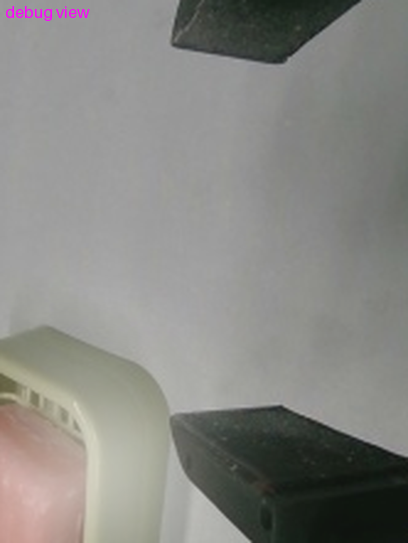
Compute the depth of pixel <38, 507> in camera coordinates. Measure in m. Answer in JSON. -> {"answer_m": 0.171}
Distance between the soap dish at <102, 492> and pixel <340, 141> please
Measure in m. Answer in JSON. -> {"answer_m": 0.129}
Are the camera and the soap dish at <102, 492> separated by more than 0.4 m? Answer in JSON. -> {"answer": false}
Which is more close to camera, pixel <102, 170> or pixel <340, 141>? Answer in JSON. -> {"answer": "pixel <340, 141>"}
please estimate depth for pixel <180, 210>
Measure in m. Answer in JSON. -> {"answer_m": 0.178}
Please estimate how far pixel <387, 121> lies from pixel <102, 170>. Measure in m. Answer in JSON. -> {"answer_m": 0.104}
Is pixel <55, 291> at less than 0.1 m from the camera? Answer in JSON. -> {"answer": false}
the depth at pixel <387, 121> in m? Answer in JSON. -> {"answer_m": 0.137}
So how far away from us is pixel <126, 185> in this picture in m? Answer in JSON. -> {"answer_m": 0.191}
